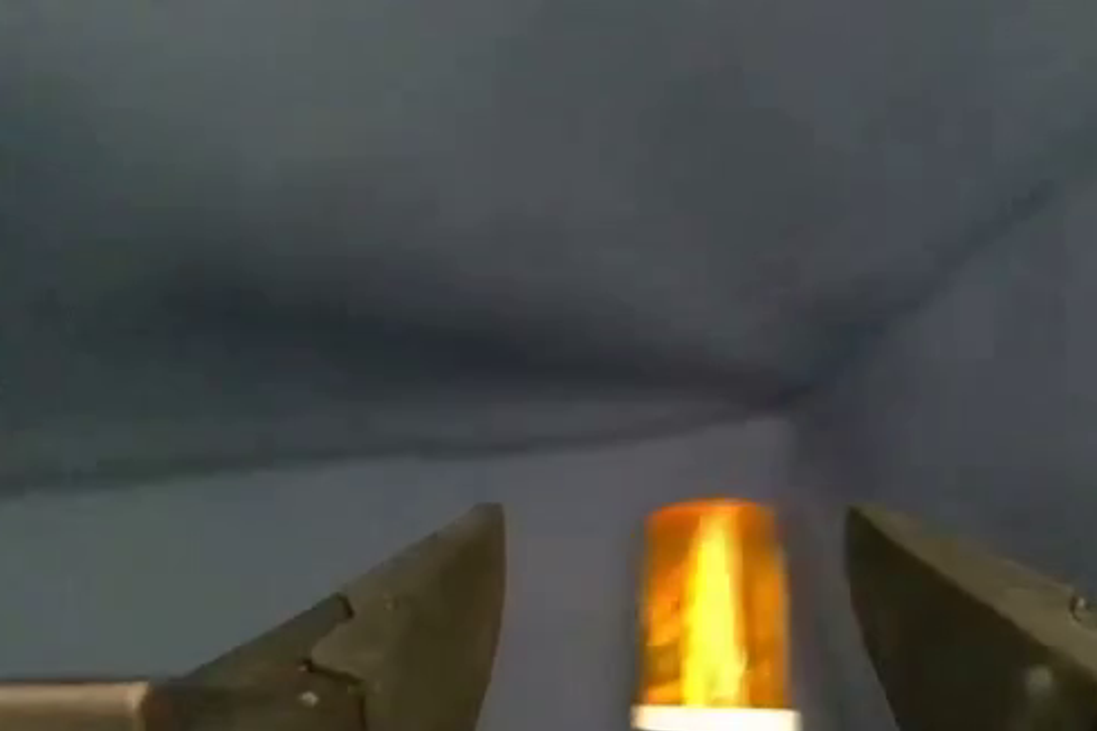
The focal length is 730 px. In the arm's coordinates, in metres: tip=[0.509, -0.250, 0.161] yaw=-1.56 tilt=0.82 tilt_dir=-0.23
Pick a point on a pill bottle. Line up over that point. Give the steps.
Pill bottle: pixel (712, 617)
Spot straight below the gripper: (520, 651)
Offset right in the picture ≈ 0.054 m
Offset up in the picture ≈ 0.007 m
Picture right, in the arm's axes = (cos(yaw), sin(yaw)) = (cos(-1.56), sin(-1.56)) = (0.011, -1.000)
Picture up, in the arm's axes = (-sin(yaw), cos(yaw)) = (1.000, 0.011)
Move = offset right × picture right + offset up × picture up = 0.054 × (0.011, -1.000) + 0.007 × (1.000, 0.011) = (0.008, -0.054) m
New position = tip + move = (0.509, -0.250) + (0.008, -0.054) = (0.517, -0.304) m
Distance to move = √(0.008² + (-0.054)²) = 0.055 m
Lined up already (within 0.02 m)? 0.055 ≥ 0.02, so no
